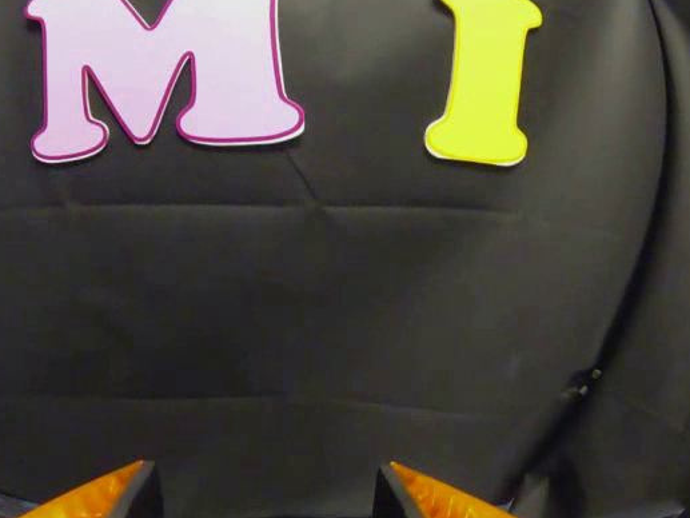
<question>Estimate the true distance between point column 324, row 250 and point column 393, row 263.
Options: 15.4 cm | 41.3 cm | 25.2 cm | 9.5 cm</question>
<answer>9.5 cm</answer>
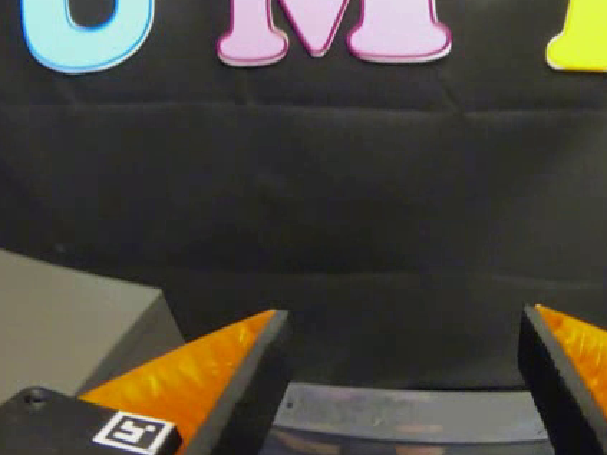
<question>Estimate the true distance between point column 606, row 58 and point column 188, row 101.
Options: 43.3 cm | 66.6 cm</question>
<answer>66.6 cm</answer>
